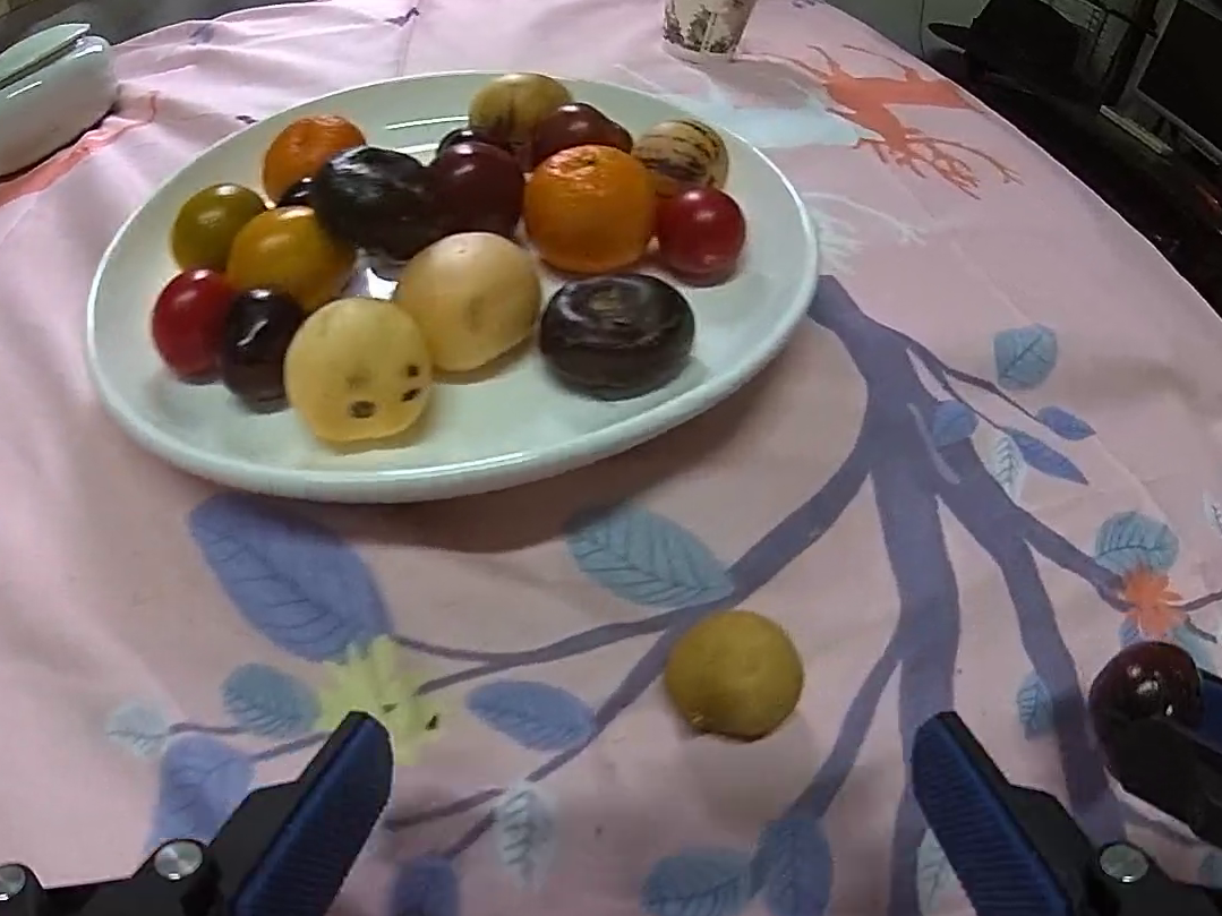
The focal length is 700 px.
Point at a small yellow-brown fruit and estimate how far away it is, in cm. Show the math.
Position in the image: (732, 675)
Edge pixels: (683, 719), (789, 634)
Span in pixels = √((789 − 683)² + (719 − 634)²) = 136 px
True span ≈ 2.9 cm
Depth = focal length × true span ÷ span in pixels = 700 × 2.9 ÷ 136 = 14.9 cm
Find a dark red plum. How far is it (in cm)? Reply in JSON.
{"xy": [1145, 690], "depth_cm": 11.9}
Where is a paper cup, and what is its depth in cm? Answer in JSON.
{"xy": [712, 1], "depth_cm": 36.4}
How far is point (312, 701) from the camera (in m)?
0.14
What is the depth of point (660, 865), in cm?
13.1
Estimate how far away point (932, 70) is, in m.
0.44
